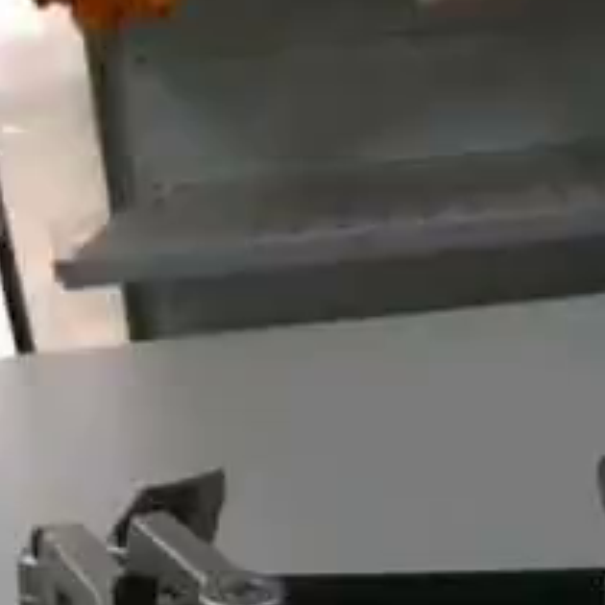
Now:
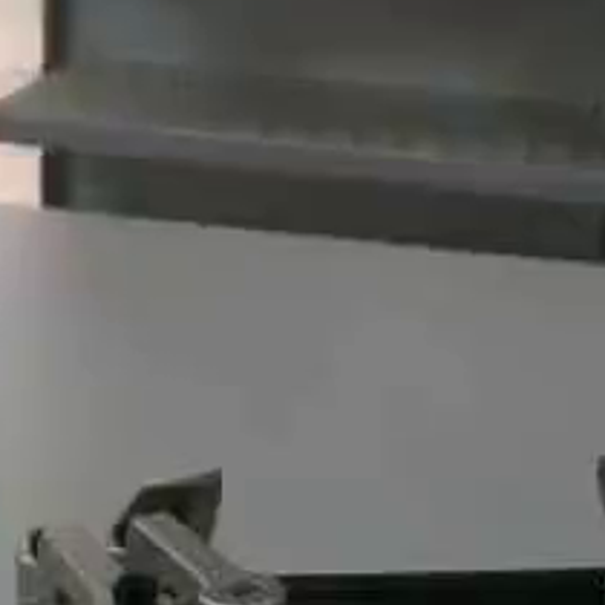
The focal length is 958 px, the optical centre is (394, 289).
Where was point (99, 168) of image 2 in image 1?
[180, 293]
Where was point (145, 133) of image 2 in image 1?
[232, 248]
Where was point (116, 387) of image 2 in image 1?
[354, 485]
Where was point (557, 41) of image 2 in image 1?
[597, 78]
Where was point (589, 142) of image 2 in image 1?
out of view
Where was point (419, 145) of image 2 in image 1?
[494, 204]
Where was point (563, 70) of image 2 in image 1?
out of view
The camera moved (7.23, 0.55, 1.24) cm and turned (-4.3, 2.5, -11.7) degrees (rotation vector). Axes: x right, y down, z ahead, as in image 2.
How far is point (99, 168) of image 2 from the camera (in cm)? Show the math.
In image 1: (180, 293)
Lens distortion: small
Without the rotation = (180, 293) rotated by (4.3, -2.5, 11.7) degrees = (146, 173)
Shift in x = 146 - 99 = 47 px
Pixels from centre = 146 - 394 = -248 px
Depth = (focal length * move right - pixels from centre * move ahead) / shift = (958 * 7.23 - (-248) * 1.24) / 47 = (6926.34 - (-307.52)) / 47 = 7233.86 / 47 = 153.9 cm
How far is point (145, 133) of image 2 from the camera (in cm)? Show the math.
In image 1: (232, 248)
Lens distortion: small
Without the rotation = (232, 248) rotated by (4.3, -2.5, 11.7) degrees = (207, 139)
Shift in x = 207 - 145 = 62 px
Pixels from centre = 207 - 394 = -187 px
Depth = (focal length * move right - pixels from centre * move ahead) / shift = (958 * 7.23 - (-187) * 1.24) / 62 = (6926.34 - (-231.88)) / 62 = 7158.22 / 62 = 115.5 cm
